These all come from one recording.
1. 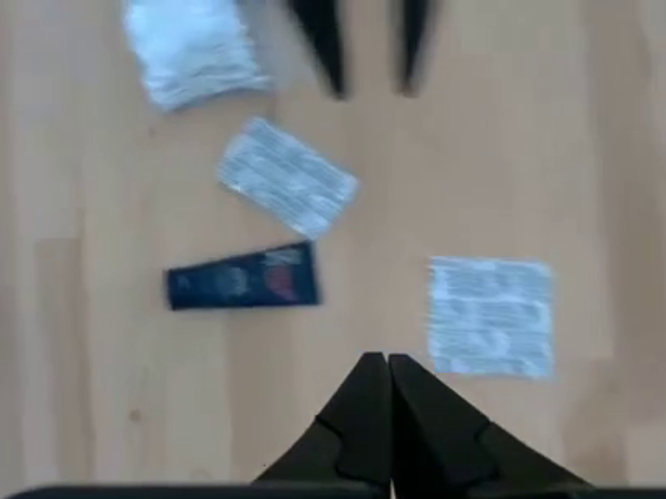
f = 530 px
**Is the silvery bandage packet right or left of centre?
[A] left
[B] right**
[B] right

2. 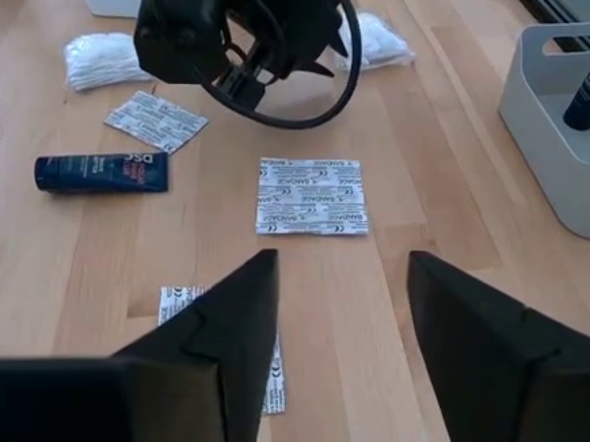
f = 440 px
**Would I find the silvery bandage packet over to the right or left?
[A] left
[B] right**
[A] left

